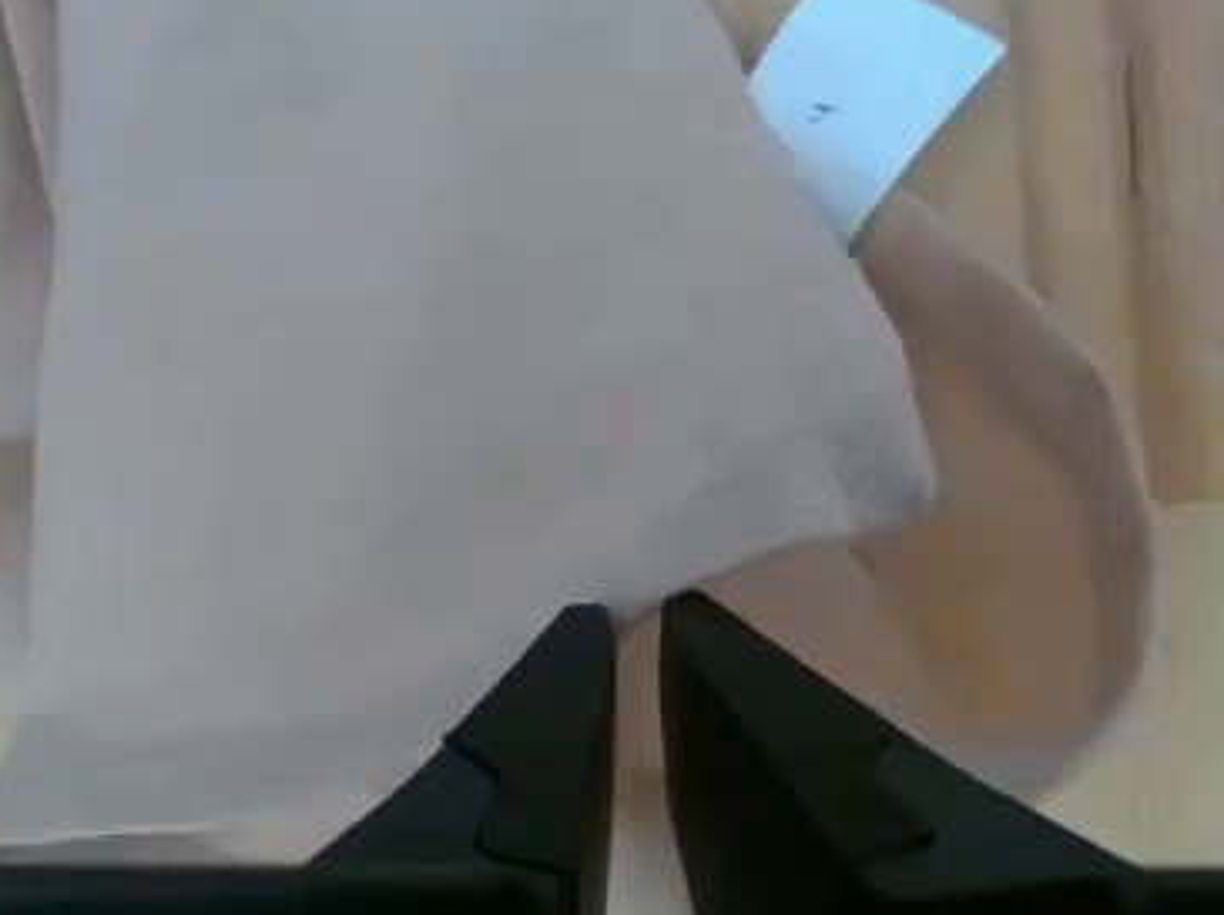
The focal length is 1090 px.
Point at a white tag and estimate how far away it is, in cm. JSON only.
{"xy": [880, 92], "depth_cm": 14.6}
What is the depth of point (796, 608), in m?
0.145
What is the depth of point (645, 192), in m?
0.146
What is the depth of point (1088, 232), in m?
0.148
